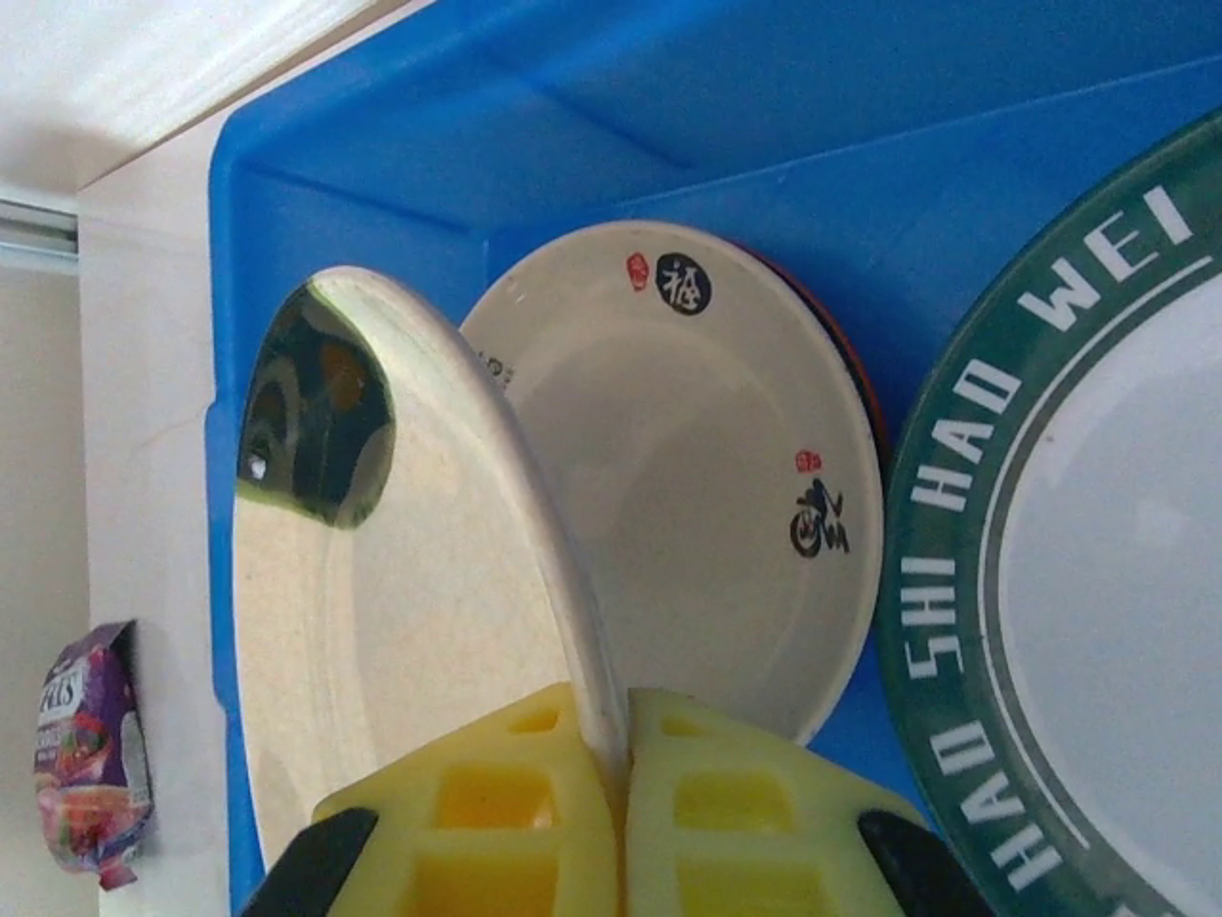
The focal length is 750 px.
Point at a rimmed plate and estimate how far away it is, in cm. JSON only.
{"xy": [684, 400], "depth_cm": 19.4}
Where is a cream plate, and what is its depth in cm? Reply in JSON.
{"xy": [409, 574], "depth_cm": 14.4}
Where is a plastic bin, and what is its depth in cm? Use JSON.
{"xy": [884, 144], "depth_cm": 18.1}
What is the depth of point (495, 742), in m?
0.075
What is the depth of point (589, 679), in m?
0.074
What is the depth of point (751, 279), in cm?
16.4
